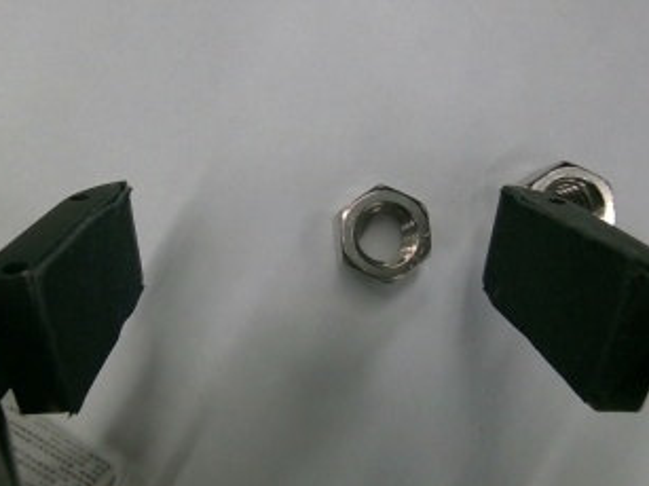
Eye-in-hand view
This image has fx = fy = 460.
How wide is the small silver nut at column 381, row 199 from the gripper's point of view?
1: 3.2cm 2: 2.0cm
2: 2.0cm

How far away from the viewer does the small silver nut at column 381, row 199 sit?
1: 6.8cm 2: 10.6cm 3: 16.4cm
2: 10.6cm

